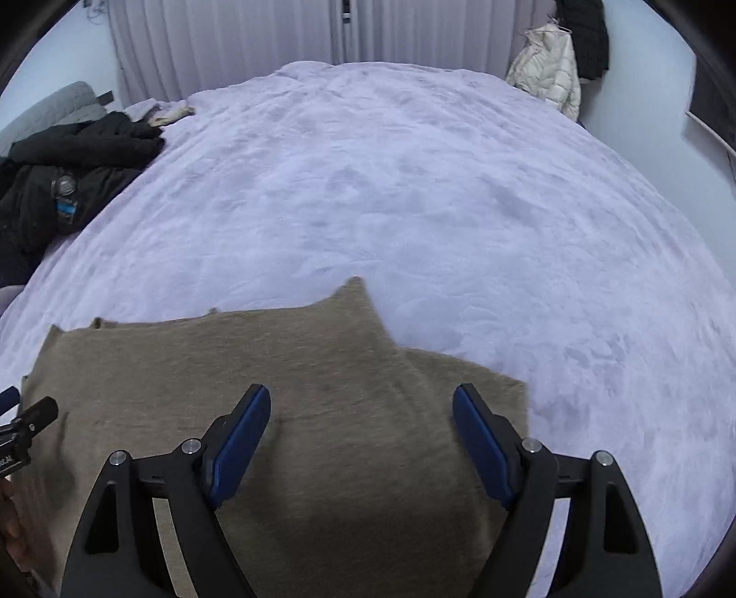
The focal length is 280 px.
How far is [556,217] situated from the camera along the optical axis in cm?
19.7

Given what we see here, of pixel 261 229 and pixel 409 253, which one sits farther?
pixel 261 229

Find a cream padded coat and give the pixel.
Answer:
(549,69)

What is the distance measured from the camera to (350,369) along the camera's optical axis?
13.9 cm

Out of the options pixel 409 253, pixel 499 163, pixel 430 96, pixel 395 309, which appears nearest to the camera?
pixel 395 309

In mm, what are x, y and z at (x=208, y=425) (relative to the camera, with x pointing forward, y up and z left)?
(127, -59, 81)

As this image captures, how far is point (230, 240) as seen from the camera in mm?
207

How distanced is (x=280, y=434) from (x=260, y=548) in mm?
59

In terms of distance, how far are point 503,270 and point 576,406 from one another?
0.331ft

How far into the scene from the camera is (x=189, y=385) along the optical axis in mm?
140

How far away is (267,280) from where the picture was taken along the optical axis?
183mm

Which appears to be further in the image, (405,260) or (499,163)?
(499,163)

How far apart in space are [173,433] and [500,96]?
0.839 metres

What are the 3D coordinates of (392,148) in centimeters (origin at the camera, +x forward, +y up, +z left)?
(27.7, 18.5, -3.6)

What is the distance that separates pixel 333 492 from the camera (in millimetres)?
106

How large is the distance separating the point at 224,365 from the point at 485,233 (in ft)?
0.649

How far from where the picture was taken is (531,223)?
0.193 meters

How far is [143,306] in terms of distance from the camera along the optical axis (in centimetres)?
17.5
